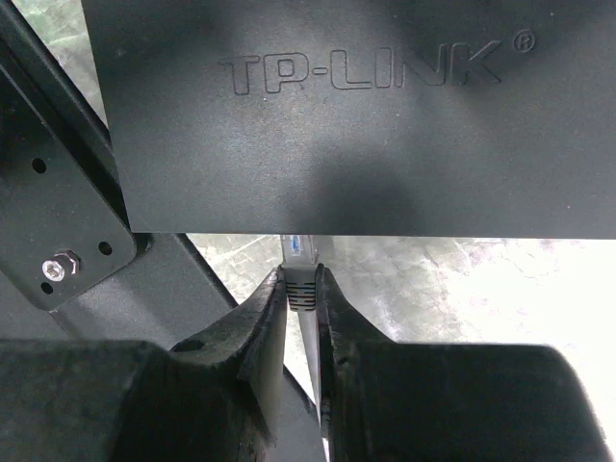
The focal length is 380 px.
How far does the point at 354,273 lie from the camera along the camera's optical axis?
0.504ft

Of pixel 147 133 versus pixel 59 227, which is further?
pixel 59 227

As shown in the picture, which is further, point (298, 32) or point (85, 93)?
point (85, 93)

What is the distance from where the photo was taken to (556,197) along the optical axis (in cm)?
10.6

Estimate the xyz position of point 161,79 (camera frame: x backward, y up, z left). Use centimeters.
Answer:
(-11.4, 4.5, 4.7)

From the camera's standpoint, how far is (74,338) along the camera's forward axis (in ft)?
0.606

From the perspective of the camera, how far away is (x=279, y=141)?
0.114 m

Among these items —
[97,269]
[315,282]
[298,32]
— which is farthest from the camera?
[97,269]

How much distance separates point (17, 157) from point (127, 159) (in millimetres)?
60

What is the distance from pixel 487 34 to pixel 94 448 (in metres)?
0.111

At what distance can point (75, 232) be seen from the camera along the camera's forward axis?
0.515 feet

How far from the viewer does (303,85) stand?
10.7 centimetres

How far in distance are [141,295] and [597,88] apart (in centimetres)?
18.1

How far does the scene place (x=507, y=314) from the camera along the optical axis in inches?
5.87

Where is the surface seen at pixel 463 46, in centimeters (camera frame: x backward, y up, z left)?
(-9.6, 4.7, -3.8)

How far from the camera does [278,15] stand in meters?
0.102

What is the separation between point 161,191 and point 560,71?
0.122 m

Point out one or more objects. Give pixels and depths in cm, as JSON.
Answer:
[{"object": "black slab", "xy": [337, 135], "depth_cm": 11.0}, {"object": "plug", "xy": [296, 252], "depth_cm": 13.7}]
